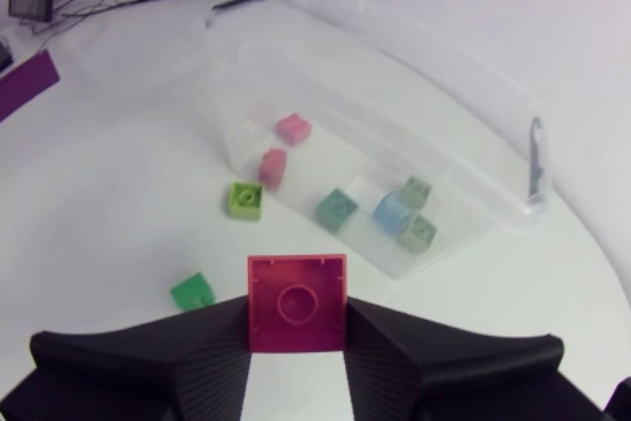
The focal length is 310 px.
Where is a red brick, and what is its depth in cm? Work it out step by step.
Position in the image: (297, 304)
Opposite edges: (297, 255), (297, 351)
Apparent span = 351 − 255 = 96 px
Actual span ≈ 3.2 cm
Distance = focal length × actual span / apparent span = 310 × 3.2 / 96 = 10.3 cm
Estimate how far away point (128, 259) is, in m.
0.266
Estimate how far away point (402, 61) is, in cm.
27.9
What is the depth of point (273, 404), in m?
0.223
